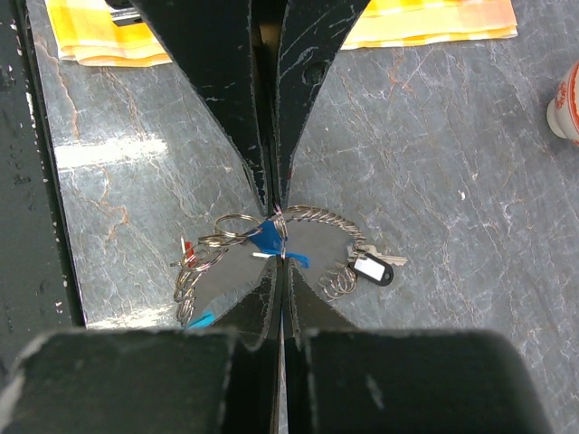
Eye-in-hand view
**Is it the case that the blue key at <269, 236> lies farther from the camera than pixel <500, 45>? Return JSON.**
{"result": false}

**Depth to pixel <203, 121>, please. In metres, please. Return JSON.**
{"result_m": 0.288}

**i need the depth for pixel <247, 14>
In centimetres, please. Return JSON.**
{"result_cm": 7.2}

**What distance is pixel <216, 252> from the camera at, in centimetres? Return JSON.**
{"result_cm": 15.5}

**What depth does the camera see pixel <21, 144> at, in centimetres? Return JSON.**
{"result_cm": 25.1}

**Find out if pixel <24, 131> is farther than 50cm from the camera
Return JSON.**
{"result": false}

